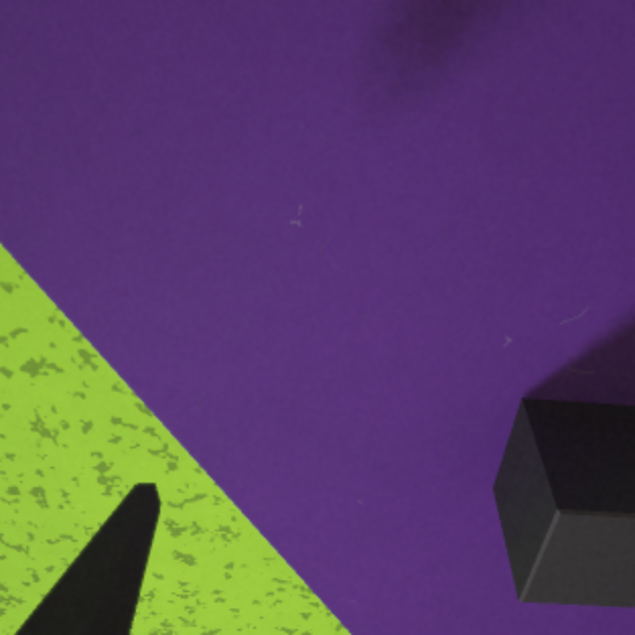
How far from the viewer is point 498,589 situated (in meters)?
0.239

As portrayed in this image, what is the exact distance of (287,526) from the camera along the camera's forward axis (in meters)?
0.223

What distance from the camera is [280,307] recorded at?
0.176 metres

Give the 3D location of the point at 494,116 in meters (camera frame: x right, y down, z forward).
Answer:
(0.039, -0.043, 0.148)

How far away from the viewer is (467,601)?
9.61 inches

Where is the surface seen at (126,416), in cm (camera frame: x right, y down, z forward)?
(-5.7, 3.1, 20.0)

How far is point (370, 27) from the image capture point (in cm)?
14.0

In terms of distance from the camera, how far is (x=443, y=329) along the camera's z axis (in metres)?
0.178

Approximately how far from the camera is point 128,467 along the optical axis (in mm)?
212

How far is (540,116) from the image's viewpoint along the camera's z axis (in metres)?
0.147

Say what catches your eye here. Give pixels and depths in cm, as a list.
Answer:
- block (619,506): 15.4 cm

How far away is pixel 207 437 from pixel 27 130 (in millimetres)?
96
